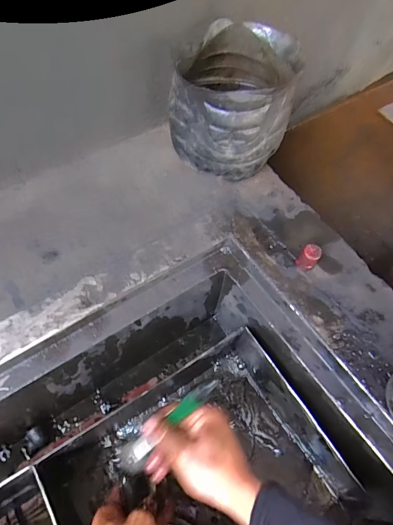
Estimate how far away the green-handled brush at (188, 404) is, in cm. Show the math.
Edge pixels: (213, 379), (127, 473)
Physical size parallel to the image plane ≈ 14.4 cm
Size in pixels = √((213 - 127)² + (473 - 379)²) = 127 px
Focal length ≈ 370 px
Distance from the camera = focal length · physical size / size in pixels = 370 · 14.4 / 127 = 42.0 cm
